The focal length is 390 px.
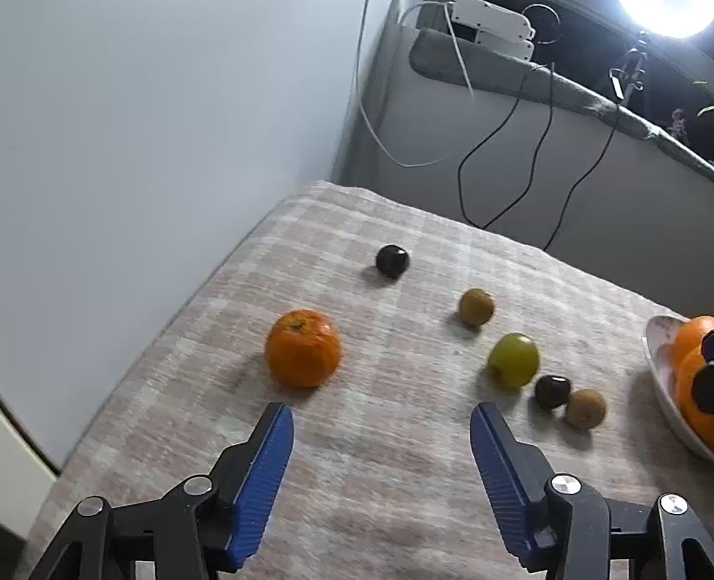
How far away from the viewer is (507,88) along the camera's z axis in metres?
0.498

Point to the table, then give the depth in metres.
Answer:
(390, 521), 0.136 metres

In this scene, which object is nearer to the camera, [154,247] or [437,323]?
[154,247]

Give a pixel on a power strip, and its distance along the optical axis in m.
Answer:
(494, 22), 0.474 m

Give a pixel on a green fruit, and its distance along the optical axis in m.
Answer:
[513,359], 0.206 m

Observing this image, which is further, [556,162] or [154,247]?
[556,162]

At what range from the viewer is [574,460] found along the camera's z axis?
0.572 feet

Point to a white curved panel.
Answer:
(76, 113)

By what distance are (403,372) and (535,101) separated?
0.508 metres

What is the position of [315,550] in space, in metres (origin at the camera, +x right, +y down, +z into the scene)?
(-0.017, 0.098, 0.121)

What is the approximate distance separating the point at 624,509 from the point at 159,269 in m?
0.226

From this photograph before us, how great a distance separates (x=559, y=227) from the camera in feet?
1.985

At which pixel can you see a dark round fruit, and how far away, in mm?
(391, 261), 274 mm

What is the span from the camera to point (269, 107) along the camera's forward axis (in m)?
0.268

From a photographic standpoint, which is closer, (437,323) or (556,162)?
(437,323)

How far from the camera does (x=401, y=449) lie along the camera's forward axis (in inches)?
6.59

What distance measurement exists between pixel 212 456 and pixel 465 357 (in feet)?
0.512

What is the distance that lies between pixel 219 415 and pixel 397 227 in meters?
0.232

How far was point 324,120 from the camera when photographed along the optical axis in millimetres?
416

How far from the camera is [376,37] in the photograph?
487 mm

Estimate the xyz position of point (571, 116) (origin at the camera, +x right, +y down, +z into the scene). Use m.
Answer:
(0.328, -0.278, 0.493)

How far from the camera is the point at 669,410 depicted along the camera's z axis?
18.4 cm

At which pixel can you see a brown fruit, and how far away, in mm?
[476, 306], 247 mm
